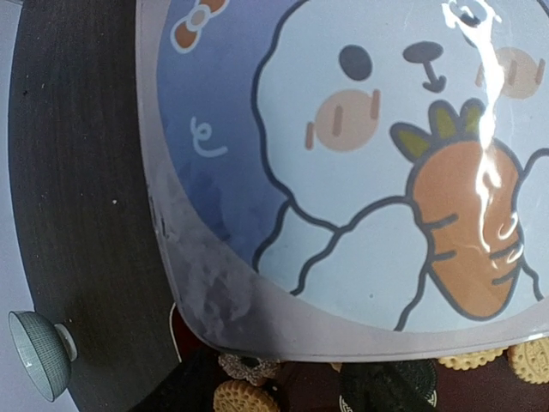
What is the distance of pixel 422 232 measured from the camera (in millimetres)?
64

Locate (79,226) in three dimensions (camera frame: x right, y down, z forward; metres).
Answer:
(-0.185, 0.010, 0.220)

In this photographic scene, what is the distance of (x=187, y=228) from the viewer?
8.7cm

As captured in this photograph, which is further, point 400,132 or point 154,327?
point 154,327

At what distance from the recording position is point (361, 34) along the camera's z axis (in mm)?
62

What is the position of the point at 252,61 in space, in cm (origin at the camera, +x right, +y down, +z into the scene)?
(-0.8, -4.2, 7.2)

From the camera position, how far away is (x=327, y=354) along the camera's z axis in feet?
0.255

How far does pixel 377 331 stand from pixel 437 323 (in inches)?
0.64

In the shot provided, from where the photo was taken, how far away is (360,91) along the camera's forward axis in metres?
0.064

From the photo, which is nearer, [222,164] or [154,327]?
[222,164]

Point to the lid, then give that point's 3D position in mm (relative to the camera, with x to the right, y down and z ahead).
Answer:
(360,172), at (19, -10, 67)

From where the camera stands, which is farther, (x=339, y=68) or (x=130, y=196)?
(x=130, y=196)

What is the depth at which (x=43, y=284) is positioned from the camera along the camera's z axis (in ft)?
0.897

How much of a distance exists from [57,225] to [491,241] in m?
0.338

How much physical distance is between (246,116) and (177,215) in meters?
0.037

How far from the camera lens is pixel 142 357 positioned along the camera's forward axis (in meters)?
0.204

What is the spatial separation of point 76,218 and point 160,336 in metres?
0.134

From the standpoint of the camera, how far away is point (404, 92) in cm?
6.1
